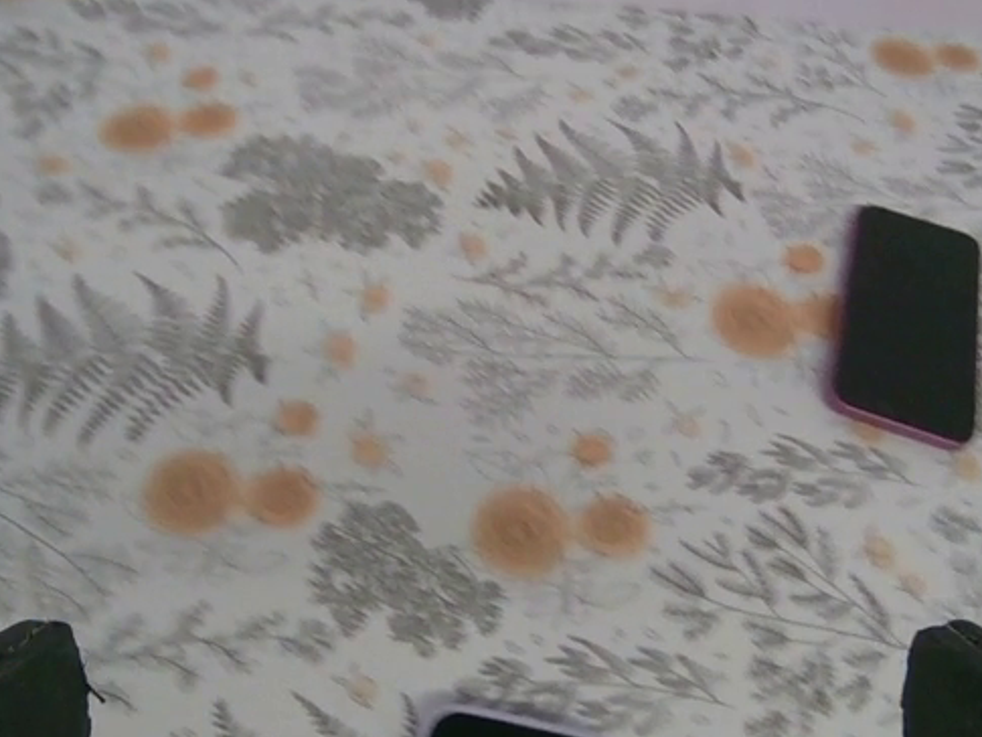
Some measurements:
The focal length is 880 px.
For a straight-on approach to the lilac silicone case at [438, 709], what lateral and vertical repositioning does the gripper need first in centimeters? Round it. 2 cm left, then 20 cm down
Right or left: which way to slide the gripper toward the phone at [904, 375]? Right
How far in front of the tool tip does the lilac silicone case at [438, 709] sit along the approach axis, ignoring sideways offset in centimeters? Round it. 18 cm
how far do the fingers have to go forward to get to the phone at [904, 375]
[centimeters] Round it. 32 cm
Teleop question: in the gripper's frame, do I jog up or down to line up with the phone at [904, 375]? Down
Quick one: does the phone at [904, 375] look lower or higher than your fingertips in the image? Higher
